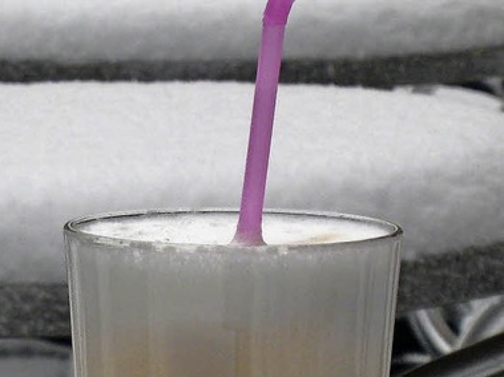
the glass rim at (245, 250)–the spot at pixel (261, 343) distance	2.3 centimetres
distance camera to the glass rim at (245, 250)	54.0 centimetres
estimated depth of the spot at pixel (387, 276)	56.2 centimetres
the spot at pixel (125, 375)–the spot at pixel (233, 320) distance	3.2 centimetres
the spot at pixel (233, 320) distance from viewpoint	54.4 centimetres
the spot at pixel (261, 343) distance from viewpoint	54.6 centimetres
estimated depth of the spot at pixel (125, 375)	56.0 centimetres
